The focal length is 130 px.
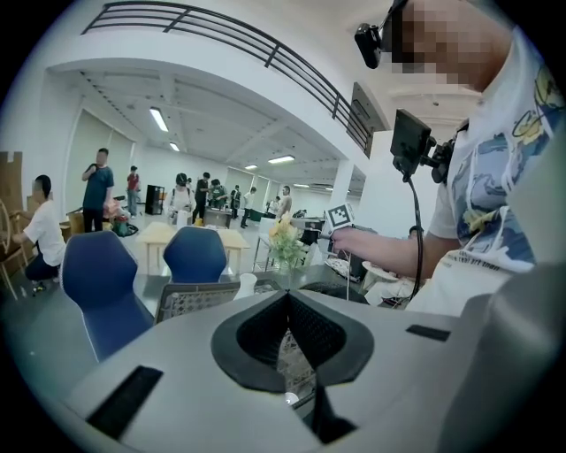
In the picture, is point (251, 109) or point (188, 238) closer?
point (188, 238)

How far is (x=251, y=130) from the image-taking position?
2699 millimetres

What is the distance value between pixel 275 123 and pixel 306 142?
2.952 feet

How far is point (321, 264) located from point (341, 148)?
255.4cm

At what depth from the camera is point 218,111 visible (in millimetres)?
2015

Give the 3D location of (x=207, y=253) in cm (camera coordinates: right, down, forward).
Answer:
(-55.3, 20.7, 87.6)

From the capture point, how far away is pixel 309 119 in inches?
67.24

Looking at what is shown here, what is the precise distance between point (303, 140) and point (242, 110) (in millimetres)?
1455

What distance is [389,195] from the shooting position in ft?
8.403

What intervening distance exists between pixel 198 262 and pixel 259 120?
277.6 cm

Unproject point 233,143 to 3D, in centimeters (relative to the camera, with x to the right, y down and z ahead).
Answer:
(-159.4, -257.5, 372.5)

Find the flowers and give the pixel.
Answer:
[285, 239]

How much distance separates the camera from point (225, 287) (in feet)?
2.109

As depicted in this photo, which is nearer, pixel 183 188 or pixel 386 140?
pixel 183 188

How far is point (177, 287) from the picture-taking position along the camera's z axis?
0.508 meters

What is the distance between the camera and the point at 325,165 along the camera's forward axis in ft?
11.815

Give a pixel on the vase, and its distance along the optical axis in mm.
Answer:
(246, 283), 447 mm

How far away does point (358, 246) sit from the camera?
1.162ft
